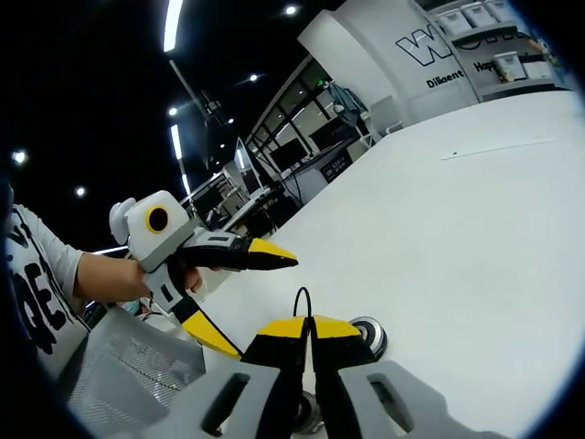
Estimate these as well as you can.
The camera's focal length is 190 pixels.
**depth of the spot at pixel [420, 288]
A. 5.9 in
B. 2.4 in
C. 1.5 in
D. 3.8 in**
A.

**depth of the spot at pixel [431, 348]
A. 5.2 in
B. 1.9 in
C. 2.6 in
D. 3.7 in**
D.

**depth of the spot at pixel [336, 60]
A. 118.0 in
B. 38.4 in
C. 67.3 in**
C.

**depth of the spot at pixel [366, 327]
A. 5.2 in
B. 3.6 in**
A.

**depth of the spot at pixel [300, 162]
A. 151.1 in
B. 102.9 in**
B.

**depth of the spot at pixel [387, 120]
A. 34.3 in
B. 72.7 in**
B.

